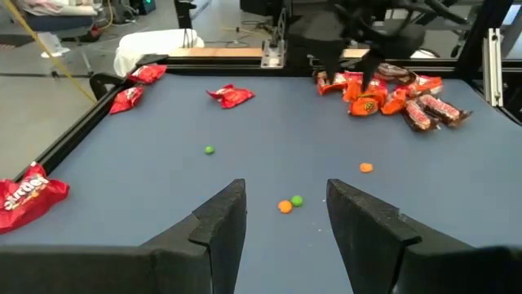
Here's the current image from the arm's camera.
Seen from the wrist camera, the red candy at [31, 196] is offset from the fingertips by 287mm to the left.
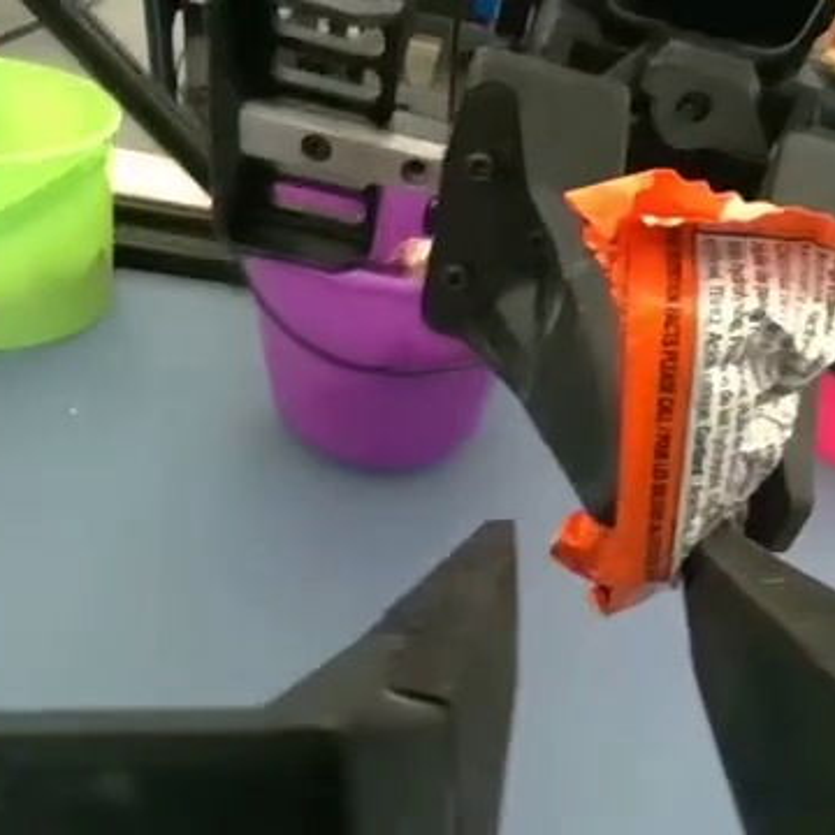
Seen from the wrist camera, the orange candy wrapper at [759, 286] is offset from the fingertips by 19mm to the right.
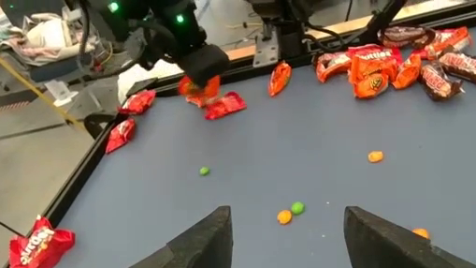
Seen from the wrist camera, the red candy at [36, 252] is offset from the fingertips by 292mm to the left.
